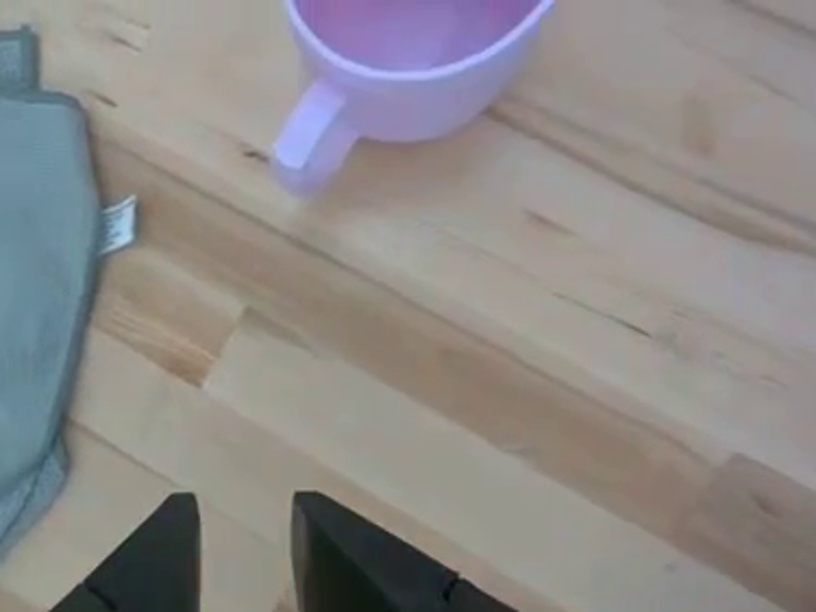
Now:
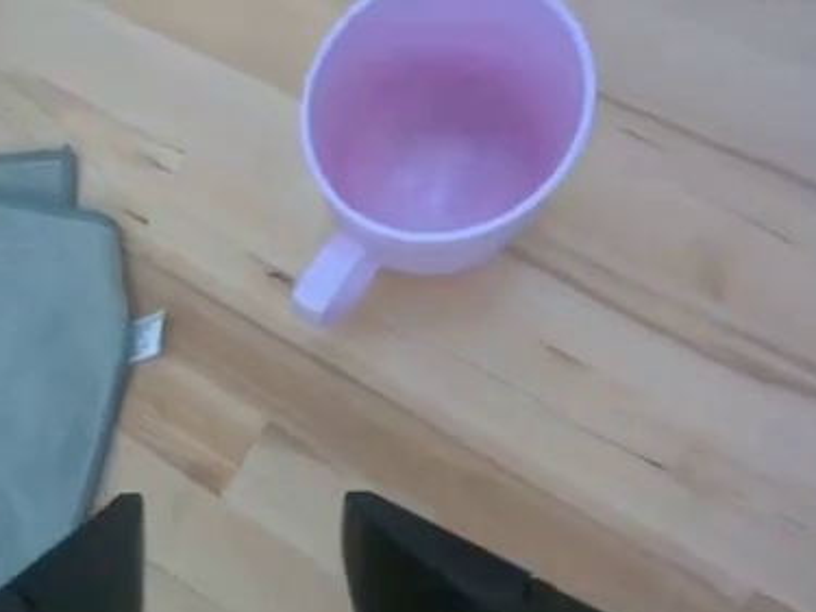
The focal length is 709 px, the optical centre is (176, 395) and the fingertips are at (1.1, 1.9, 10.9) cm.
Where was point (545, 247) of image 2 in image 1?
[528, 110]
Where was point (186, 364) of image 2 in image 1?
[160, 253]
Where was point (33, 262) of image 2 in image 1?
out of view
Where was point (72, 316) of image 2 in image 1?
[40, 208]
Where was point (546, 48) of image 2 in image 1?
out of view
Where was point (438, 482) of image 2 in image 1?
[419, 360]
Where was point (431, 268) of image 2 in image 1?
[411, 131]
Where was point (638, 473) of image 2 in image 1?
[621, 340]
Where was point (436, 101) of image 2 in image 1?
out of view
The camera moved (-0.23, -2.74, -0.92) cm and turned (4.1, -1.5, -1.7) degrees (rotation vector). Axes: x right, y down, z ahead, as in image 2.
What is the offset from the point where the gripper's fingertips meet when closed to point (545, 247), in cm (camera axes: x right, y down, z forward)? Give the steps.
Match in image 1: (528, 110)
Lens distortion: small
With the camera's turn undone = (528, 110) rotated by (-4.1, 1.5, 1.7) degrees = (550, 175)
Shift in y = 175 - 247 = -72 px
Pixels from centre = 175 - 395 = -220 px
Depth = (focal length * move down - pixels from centre * move ahead) / shift = (709 * (-2.74) - (-220) * (-0.92)) / (-72) = (-1942.66 - 202.4) / (-72) = -2145.06 / (-72) = 29.8 cm
Right of the camera = (x - centre x) * depth / focal length = (545 - 176) * 29.8 / 709 = 15.5 cm
Down from the camera = (y - centre y) * depth / focal length = (247 - 395) * 29.8 / 709 = -6.2 cm
From the fingertips = (right, down, depth) - fingertips = (15.5, -6.2, 29.8) - (1.1, 1.9, 10.9) = (14.4, -8.1, 18.9) cm
Between the fingers? no
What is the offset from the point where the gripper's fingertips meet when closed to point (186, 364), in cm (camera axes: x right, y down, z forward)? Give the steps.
Match in image 1: (160, 253)
Lens distortion: small
With the camera's turn undone = (160, 253) rotated by (-4.1, 1.5, 1.7) degrees = (182, 305)
Shift in y = 305 - 364 = -59 px
Pixels from centre = 305 - 395 = -90 px
Depth = (focal length * move down - pixels from centre * move ahead) / shift = (709 * (-2.74) - (-90) * (-0.92)) / (-59) = (-1942.66 - 82.8) / (-59) = -2025.46 / (-59) = 34.3 cm
Right of the camera = (x - centre x) * depth / focal length = (186 - 176) * 34.3 / 709 = 0.5 cm
Down from the camera = (y - centre y) * depth / focal length = (364 - 395) * 34.3 / 709 = -1.5 cm
From the fingertips = (right, down, depth) - fingertips = (0.5, -1.5, 34.3) - (1.1, 1.9, 10.9) = (-0.6, -3.4, 23.4) cm
Between the fingers? no
